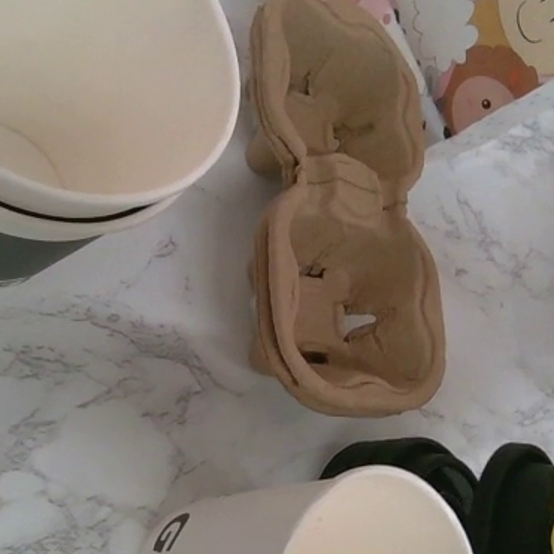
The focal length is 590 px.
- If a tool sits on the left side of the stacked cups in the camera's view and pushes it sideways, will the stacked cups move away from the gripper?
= no
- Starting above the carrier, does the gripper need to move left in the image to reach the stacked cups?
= yes
